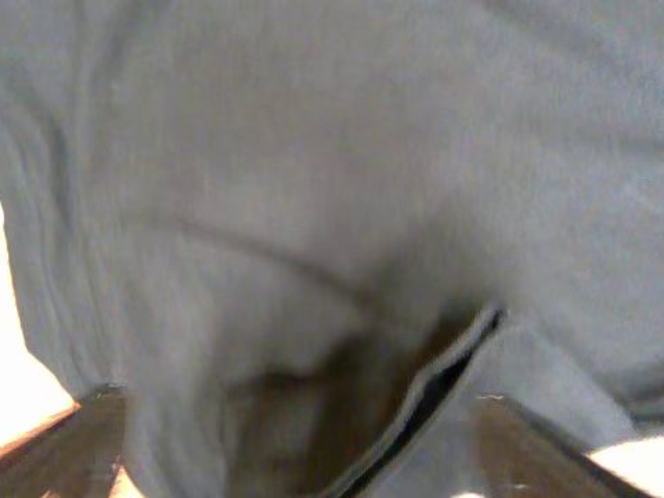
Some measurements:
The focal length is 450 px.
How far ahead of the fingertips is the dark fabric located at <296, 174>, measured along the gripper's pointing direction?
0.136 m
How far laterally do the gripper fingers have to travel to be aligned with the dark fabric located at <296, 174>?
left by 0.004 m
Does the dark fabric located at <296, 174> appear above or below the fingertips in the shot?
above
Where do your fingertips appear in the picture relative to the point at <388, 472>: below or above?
above
